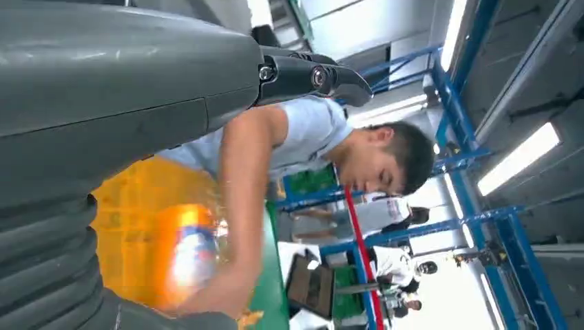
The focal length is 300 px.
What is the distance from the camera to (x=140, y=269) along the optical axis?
0.386 meters

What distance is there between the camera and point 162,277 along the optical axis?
1.305 feet

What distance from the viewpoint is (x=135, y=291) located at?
1.218 feet

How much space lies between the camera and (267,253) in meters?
0.766
